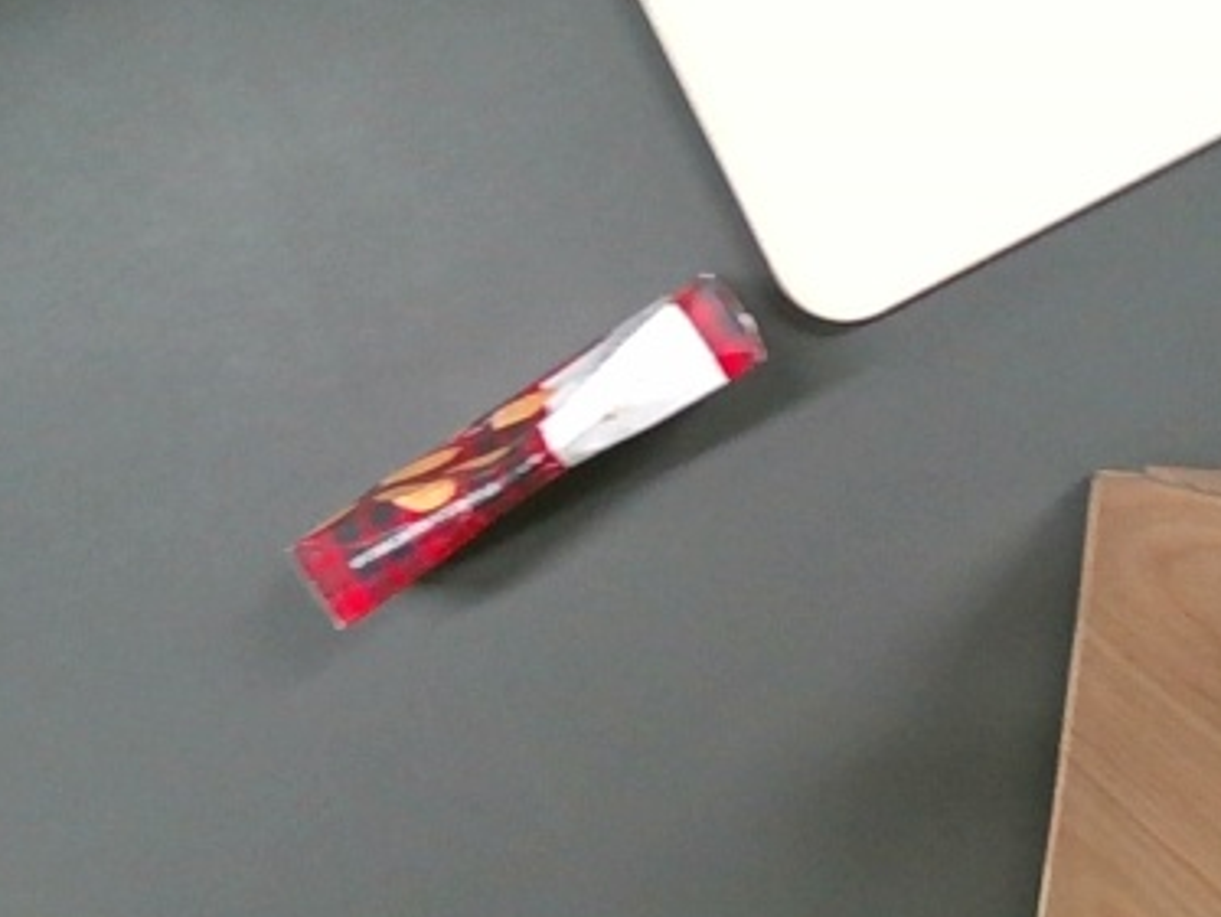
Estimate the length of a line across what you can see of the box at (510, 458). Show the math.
Physical size ≈ 21.3 cm
Opposite edges: (307, 588), (745, 309)
Apparent size = √((745 - 307)² + (588 - 309)²) = 519 px
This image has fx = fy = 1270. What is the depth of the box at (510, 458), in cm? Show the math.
Depth = focal length · physical size / apparent size = 1270 · 21.3 / 519 = 52.1 cm
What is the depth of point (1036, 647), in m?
0.628
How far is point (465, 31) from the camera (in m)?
0.573
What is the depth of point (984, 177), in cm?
57.6
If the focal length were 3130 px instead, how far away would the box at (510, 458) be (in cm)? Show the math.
Depth = focal length · physical size / apparent size = 3130 · 21.3 / 519 = 128.5 cm
